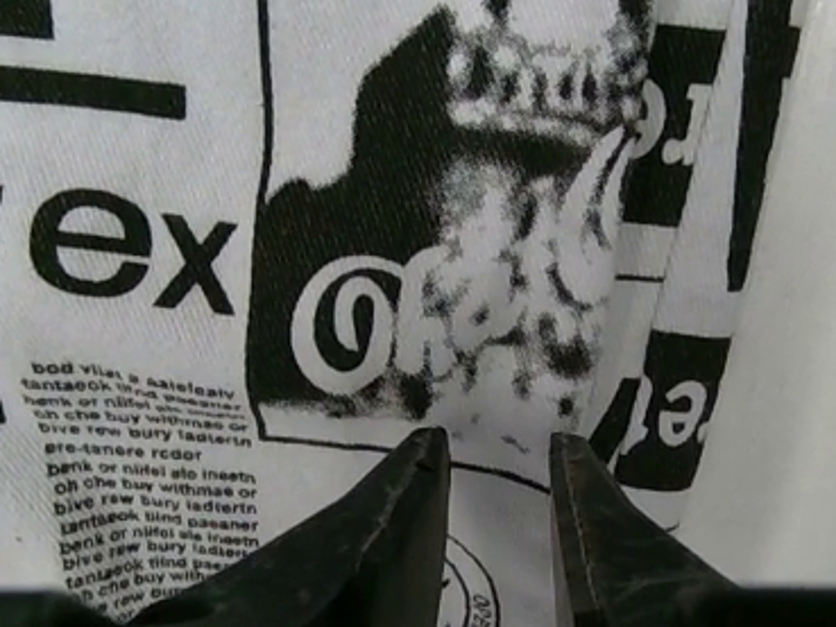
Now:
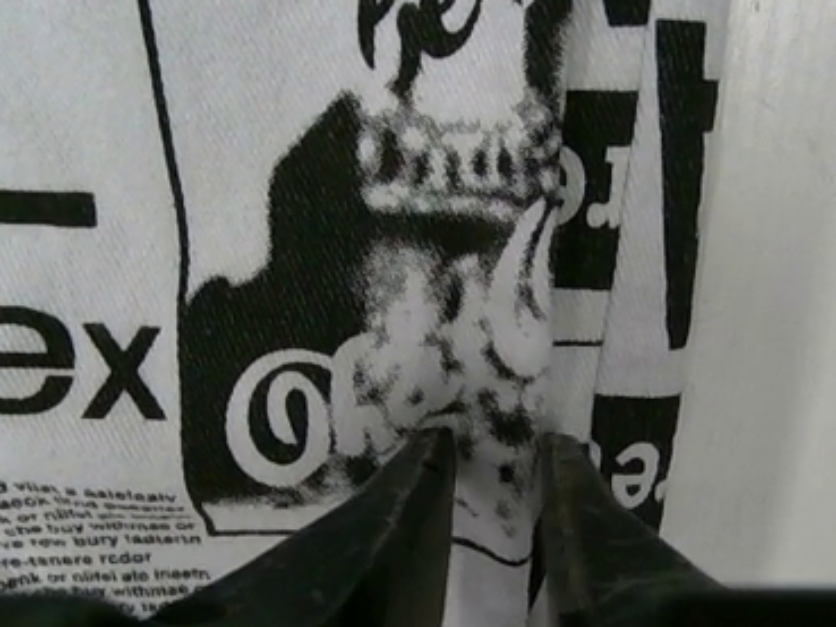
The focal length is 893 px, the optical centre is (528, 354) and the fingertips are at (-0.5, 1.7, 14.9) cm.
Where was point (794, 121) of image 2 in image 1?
out of view
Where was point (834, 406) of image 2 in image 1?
out of view
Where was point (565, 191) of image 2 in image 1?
[644, 124]
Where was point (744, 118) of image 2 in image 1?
[821, 69]
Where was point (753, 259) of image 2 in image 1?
[814, 211]
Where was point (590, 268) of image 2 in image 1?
[659, 203]
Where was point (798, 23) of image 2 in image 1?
out of view
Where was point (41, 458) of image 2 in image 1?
[110, 342]
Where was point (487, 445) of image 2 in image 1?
[545, 378]
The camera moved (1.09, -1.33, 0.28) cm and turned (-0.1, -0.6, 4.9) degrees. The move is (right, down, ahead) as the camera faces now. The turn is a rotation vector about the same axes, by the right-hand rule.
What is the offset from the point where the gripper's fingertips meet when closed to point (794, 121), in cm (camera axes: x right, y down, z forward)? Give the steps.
Match in image 1: out of view, so can't triangulate
Estimated depth ~ 14.4 cm
Right of the camera = (x - centre x) * depth / focal length = (794 - 528) * 14.4 / 893 = 4.3 cm
Down from the camera = (y - centre y) * depth / focal length = (121 - 354) * 14.4 / 893 = -3.8 cm
Offset = (right, down, depth) - fingertips = (4.3, -3.8, 14.4) - (-0.5, 1.7, 14.9) = (4.8, -5.5, -0.5) cm
Would the fingertips close on that exact spot? no
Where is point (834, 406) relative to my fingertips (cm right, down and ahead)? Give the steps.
Match in image 1: out of view, so can't triangulate
Estimated depth ~ 16.4 cm
Right of the camera = (x - centre x) * depth / focal length = (834 - 528) * 16.4 / 893 = 5.6 cm
Down from the camera = (y - centre y) * depth / focal length = (406 - 354) * 16.4 / 893 = 1.0 cm
Offset = (right, down, depth) - fingertips = (5.6, 1.0, 16.4) - (-0.5, 1.7, 14.9) = (6.1, -0.7, 1.5) cm
Would the fingertips close on that exact spot? no
